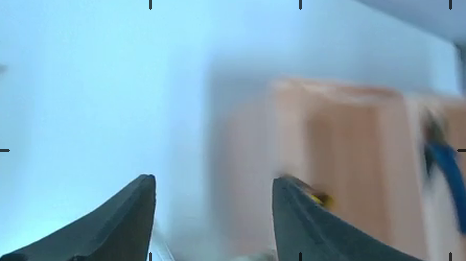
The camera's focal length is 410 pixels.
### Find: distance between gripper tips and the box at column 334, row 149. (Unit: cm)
44.1 centimetres

